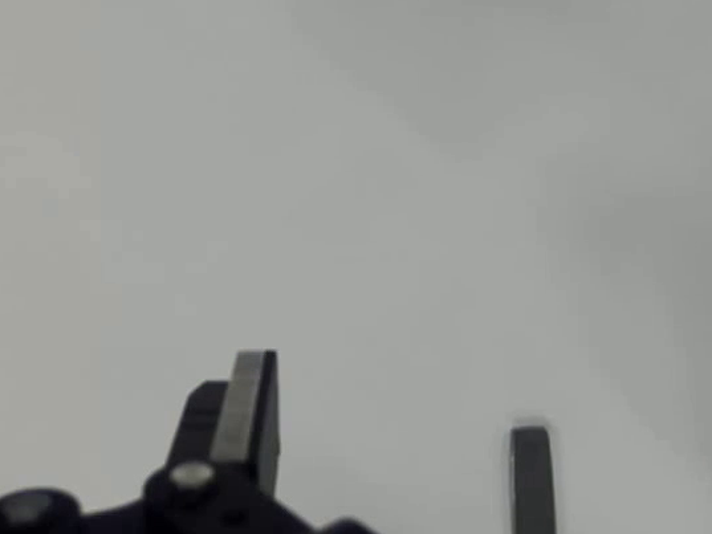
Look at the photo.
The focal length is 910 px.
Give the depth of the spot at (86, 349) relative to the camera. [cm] Close to 23.7 centimetres.
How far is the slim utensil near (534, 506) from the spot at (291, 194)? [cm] roughly 10.5 centimetres
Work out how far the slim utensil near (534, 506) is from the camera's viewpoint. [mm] Close to 241 millimetres.
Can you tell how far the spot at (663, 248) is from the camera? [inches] Its depth is about 9.5 inches.
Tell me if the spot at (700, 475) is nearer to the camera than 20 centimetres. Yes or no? No.
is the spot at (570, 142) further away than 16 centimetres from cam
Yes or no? Yes.
